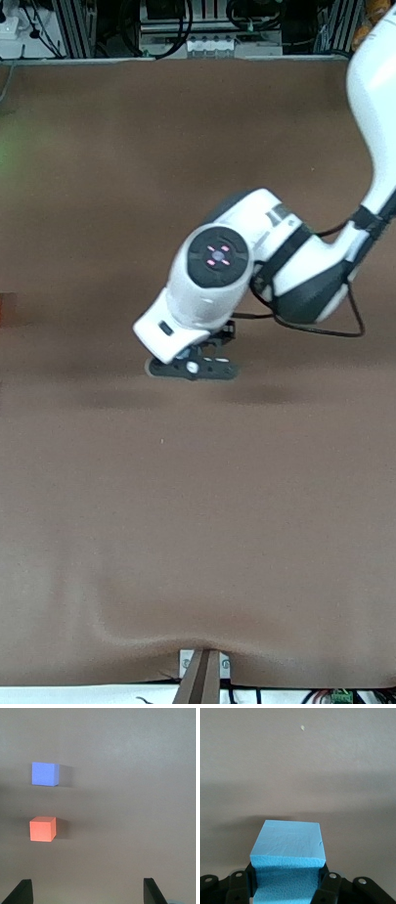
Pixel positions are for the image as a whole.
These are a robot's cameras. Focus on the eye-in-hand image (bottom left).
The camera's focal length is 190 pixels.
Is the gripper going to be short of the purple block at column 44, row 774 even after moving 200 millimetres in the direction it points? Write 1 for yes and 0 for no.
1

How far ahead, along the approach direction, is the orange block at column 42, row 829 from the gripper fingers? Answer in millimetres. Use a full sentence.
The remaining forward travel before the fingers are even with the orange block at column 42, row 829 is 380 millimetres.

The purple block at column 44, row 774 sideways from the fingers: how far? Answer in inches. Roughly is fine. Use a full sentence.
Relative to the jaws, the side-to-side position of the purple block at column 44, row 774 is 5 inches to the left.

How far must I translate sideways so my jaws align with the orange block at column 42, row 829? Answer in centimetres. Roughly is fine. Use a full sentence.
To be in line with the orange block at column 42, row 829, the fingertips should slide 15 centimetres to the left.

